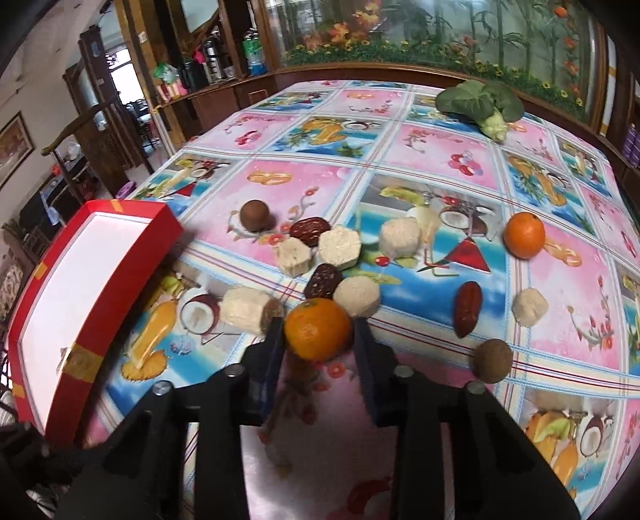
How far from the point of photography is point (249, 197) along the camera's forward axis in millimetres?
218

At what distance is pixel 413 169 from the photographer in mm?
211

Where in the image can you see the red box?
(92,296)

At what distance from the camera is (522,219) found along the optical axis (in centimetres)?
12.1

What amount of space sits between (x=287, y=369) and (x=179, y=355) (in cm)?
7.1

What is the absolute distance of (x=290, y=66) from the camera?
104.1cm

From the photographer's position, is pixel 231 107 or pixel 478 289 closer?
pixel 478 289

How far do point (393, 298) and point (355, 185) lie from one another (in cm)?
11.2

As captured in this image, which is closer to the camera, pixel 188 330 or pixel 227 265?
pixel 188 330

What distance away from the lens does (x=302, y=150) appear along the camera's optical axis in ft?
0.858

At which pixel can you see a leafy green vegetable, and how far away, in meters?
(480, 102), 0.230 meters

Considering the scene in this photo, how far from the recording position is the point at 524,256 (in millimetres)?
126

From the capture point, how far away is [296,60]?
1004mm

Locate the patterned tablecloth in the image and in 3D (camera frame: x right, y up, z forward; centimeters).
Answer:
(420, 152), at (11.2, 12.1, 23.2)

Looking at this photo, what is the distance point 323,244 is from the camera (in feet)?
0.489

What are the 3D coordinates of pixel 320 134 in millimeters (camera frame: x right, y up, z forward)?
(4, 167, 286)

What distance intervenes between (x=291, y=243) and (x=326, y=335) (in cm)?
7.1

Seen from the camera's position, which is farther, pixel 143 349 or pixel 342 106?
pixel 342 106

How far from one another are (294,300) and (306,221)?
2.09 inches

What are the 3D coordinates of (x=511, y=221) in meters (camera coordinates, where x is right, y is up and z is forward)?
(0.134, 0.029, 0.129)
